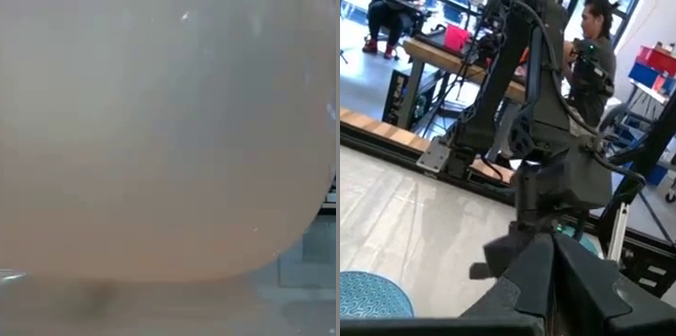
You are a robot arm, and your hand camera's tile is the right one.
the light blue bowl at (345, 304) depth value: 357 mm.
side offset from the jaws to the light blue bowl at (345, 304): Left 197 mm.
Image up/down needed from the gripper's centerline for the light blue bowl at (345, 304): Down.
